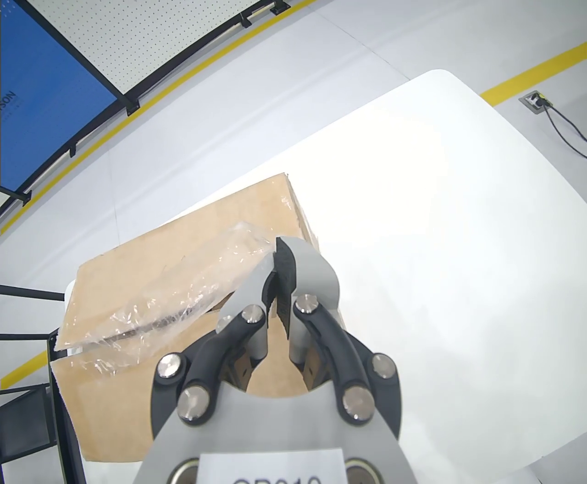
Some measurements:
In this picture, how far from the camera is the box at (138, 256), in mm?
253 mm.
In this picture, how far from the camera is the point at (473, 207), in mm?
312 mm.
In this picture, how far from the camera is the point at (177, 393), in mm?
64 mm.
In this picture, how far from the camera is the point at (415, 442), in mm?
263 mm.
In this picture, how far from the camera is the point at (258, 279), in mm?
104 mm.
